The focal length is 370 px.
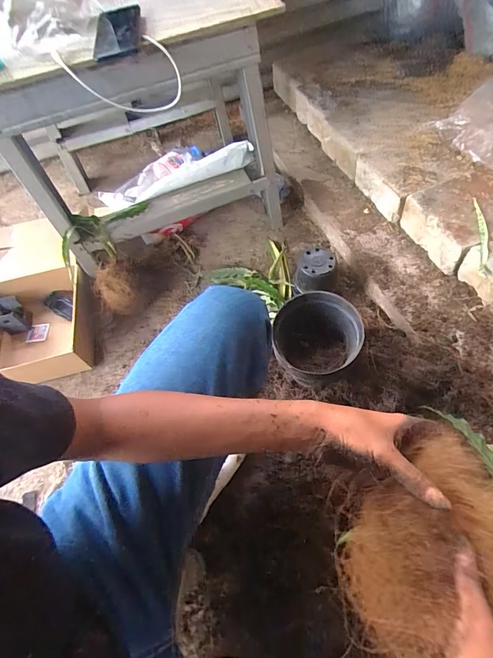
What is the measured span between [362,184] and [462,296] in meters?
0.439

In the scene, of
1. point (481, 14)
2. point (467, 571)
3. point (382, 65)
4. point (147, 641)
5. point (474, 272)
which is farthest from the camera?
point (382, 65)

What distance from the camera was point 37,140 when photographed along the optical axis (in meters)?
1.111

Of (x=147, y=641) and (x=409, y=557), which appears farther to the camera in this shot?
(x=147, y=641)

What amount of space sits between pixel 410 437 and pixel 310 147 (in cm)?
110.7

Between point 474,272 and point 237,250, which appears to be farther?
point 237,250

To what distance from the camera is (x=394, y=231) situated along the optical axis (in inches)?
37.55

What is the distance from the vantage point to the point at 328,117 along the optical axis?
1.093m

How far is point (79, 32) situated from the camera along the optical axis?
1.931ft

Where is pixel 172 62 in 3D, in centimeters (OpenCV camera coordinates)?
(-11.9, -44.0, 59.4)

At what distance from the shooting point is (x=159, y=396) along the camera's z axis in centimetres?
42.0

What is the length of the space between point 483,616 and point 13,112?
2.796ft

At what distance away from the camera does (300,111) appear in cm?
126.7

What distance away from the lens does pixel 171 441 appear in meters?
0.405

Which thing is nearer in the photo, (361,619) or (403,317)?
(361,619)

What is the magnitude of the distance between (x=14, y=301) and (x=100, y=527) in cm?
73.6

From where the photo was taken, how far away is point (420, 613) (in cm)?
32.1

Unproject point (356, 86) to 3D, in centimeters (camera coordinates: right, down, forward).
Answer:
(38.1, -83.9, 120.5)

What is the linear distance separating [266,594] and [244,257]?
0.773 meters

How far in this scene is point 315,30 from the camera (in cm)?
126.4

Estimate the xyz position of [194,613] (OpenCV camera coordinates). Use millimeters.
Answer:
(-85, 482, 671)

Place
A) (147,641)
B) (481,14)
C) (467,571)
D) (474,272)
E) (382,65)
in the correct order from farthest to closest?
(382,65) → (481,14) → (474,272) → (147,641) → (467,571)

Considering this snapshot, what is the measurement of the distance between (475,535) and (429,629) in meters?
0.085
